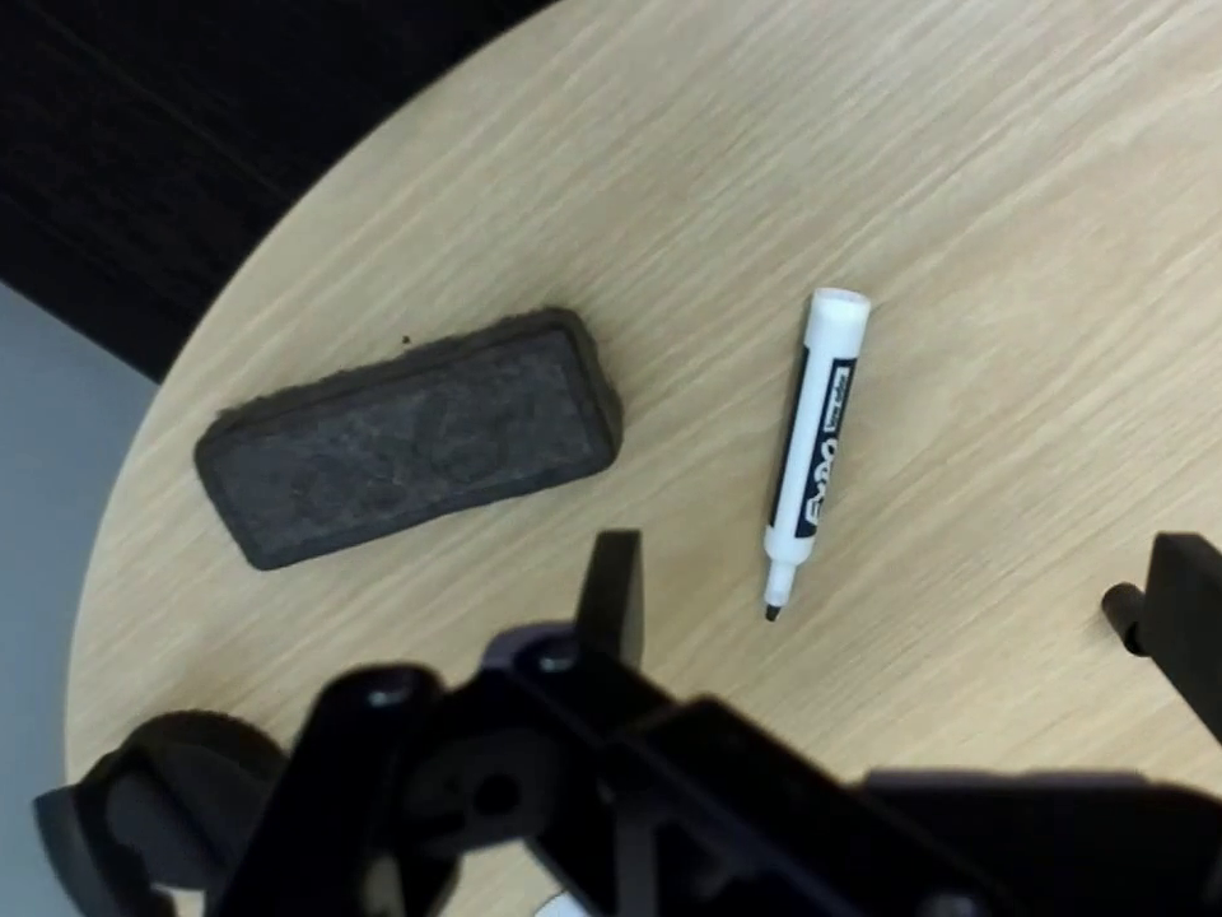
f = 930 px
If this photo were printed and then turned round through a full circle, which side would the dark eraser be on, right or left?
Left
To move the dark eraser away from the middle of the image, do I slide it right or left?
Left
